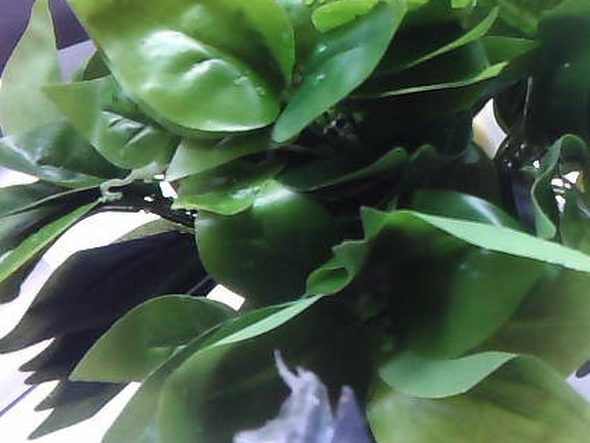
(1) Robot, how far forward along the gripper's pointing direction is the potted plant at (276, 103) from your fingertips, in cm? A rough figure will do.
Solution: 12 centimeters
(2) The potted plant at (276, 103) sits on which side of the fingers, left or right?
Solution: Left
